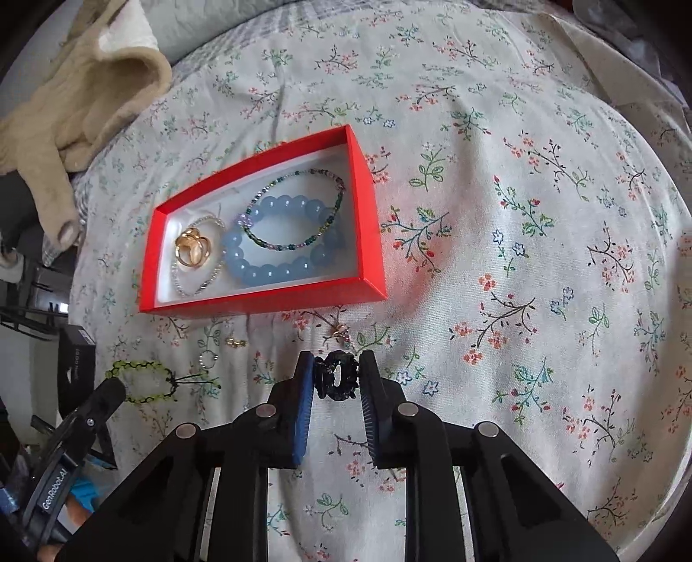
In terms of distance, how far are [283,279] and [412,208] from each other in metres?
0.099

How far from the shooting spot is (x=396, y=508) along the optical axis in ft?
0.409

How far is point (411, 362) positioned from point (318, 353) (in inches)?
2.33

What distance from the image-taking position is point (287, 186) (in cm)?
15.6

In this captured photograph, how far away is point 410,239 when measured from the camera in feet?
0.550

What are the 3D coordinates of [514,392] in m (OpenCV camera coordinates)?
(0.108, 0.061, 0.129)

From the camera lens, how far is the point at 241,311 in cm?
17.7

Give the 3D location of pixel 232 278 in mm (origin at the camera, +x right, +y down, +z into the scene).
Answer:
(-69, -9, 163)

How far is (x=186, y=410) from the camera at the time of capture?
19.9 cm

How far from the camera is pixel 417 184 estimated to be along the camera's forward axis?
6.78 inches

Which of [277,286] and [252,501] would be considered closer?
[252,501]

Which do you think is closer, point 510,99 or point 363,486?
point 363,486

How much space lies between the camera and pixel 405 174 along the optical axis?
0.577 ft

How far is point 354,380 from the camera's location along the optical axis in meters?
0.123

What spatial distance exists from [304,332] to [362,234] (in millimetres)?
83

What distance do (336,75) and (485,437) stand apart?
0.362 metres

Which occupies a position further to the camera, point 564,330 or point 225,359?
point 225,359
